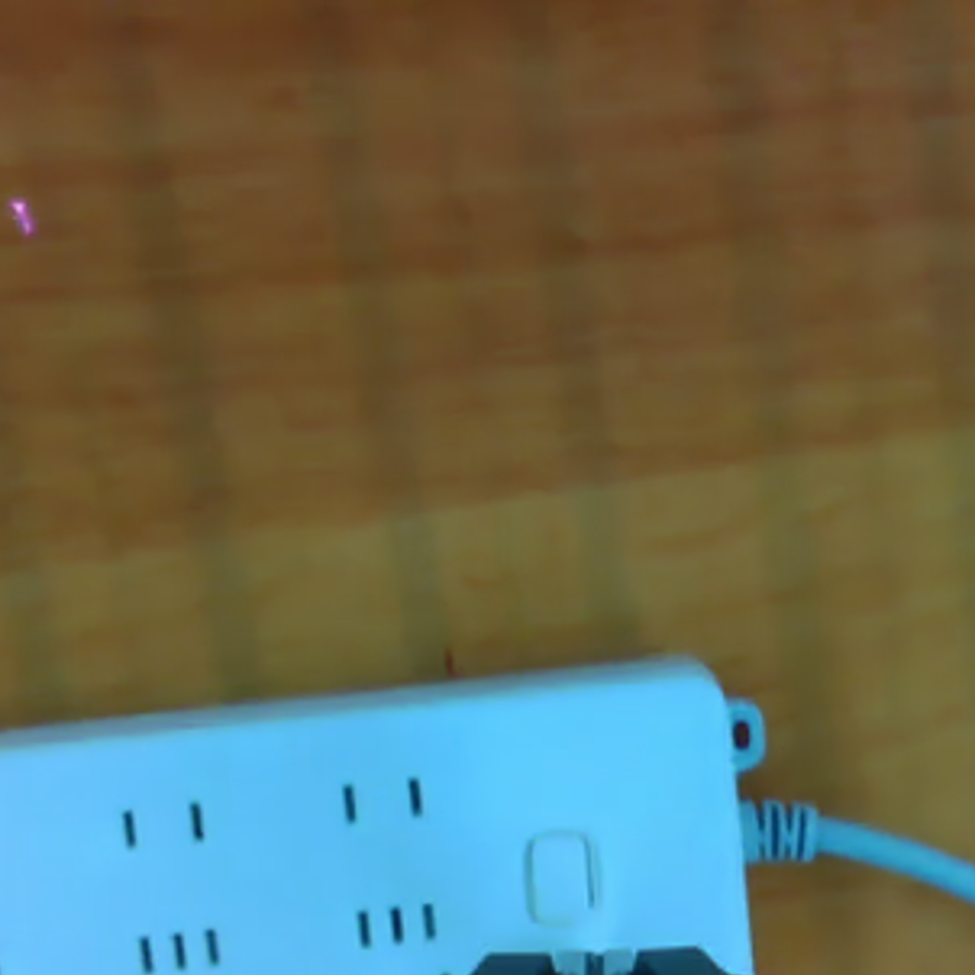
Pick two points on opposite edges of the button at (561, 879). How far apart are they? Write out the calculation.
Physical span ≈ 1.9 cm
Edges: (561, 831), (561, 924)
Apparent span = 924 - 831 = 93 px
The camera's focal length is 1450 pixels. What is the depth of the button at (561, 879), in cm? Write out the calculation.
Depth = focal length · physical span / apparent span = 1450 · 1.9 / 93 = 29.6 cm
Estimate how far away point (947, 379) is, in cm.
30.4
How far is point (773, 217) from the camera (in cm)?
29.8
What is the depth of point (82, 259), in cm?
29.1
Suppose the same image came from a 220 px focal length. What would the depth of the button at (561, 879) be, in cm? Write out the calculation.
Depth = focal length · physical span / apparent span = 220 · 1.9 / 93 = 4.5 cm
